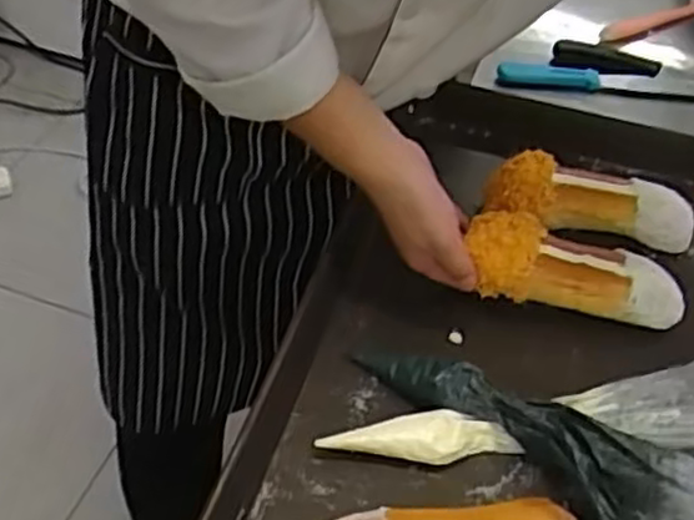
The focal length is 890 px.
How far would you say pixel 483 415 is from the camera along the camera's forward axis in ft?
2.154

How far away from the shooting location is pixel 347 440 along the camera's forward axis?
0.643 meters

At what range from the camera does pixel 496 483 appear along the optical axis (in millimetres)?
637

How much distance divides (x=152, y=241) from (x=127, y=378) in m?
0.244

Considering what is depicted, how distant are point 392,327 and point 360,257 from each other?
64 millimetres

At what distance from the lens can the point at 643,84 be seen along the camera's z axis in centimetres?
98.8

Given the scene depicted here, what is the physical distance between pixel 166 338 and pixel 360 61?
49.2 cm

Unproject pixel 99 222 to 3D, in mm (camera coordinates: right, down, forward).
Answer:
(-267, -41, 967)

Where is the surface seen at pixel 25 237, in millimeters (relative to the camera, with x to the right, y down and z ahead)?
(-755, -53, 2110)

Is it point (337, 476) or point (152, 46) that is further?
point (152, 46)

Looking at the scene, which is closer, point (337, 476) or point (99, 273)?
point (337, 476)

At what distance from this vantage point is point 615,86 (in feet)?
3.248

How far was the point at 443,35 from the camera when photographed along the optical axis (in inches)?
26.89

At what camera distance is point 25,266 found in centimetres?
200.3

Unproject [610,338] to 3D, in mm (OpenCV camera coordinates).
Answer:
(216, 64, 725)

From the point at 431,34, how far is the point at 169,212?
15.15 inches

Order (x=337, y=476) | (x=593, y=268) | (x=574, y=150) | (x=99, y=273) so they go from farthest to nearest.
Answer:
(x=99, y=273)
(x=574, y=150)
(x=593, y=268)
(x=337, y=476)

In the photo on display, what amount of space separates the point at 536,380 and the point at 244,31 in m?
0.360

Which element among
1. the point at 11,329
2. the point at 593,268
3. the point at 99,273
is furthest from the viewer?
the point at 11,329

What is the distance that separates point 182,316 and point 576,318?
476 millimetres

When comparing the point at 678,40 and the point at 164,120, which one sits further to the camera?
the point at 678,40

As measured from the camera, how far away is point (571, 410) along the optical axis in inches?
25.56

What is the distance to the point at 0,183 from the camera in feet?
7.432
